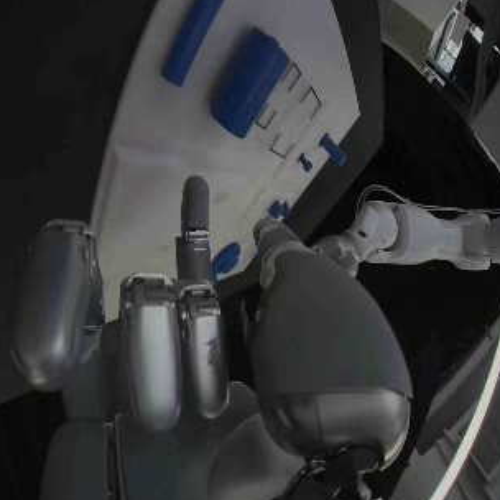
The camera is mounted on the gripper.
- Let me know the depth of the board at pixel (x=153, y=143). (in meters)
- 0.152 m.
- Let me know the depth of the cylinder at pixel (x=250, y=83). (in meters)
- 0.132 m.
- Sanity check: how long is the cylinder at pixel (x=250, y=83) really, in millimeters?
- 60 mm.
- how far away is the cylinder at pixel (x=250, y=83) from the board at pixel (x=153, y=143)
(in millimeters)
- 78 mm.
